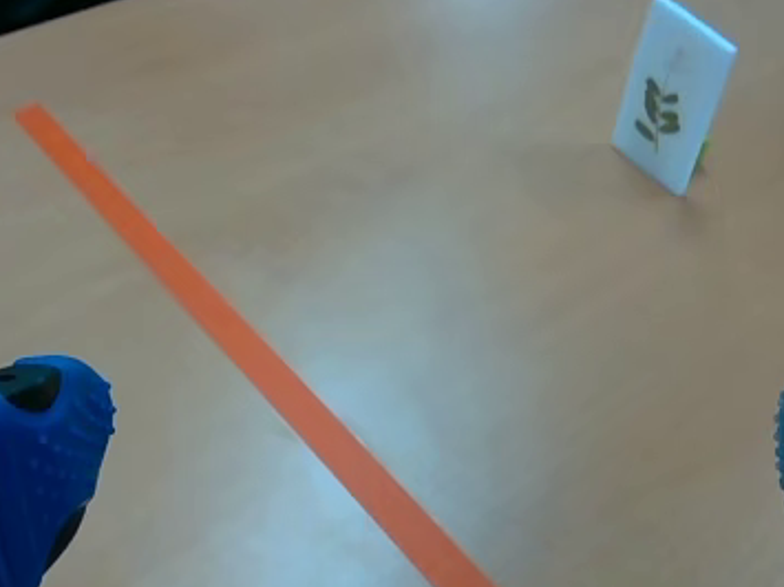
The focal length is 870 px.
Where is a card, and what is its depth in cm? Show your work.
Pixel: (681, 71)
Endpoints: (645, 171), (697, 21)
Size in the image = sqrt((697 - 645)^2 + (171 - 21)^2) = 159 px
True size: about 8.8 cm
Distance from the camera = focal length * true size / size in the image = 870 * 8.8 / 159 = 48.2 cm
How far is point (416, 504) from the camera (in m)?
0.363
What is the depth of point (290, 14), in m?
0.589
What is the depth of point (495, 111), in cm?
52.8
